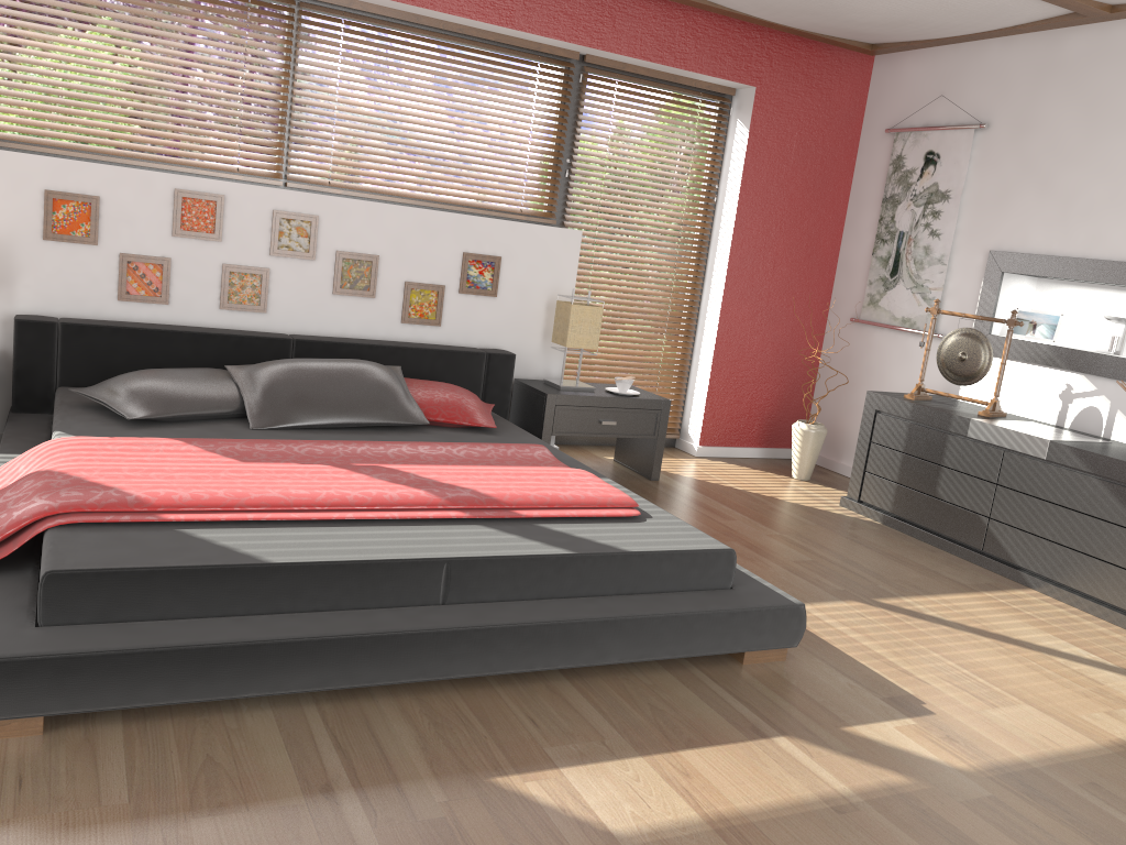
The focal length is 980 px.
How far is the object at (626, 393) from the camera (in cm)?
495.9
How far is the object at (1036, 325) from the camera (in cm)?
480.1
